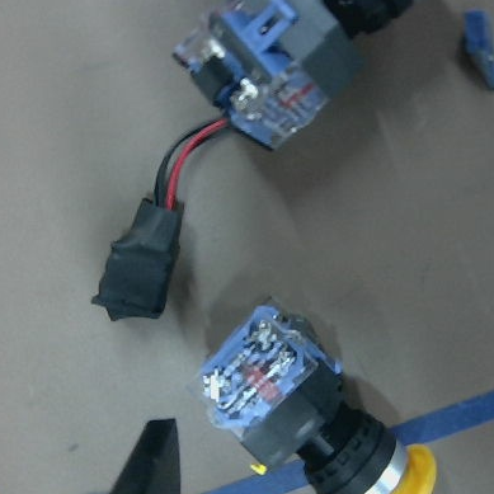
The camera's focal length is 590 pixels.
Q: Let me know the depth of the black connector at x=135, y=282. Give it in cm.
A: The depth is 18.2 cm.
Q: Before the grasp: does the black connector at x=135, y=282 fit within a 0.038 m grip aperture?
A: yes
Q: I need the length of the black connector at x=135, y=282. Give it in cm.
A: I'd guess 3.6 cm.
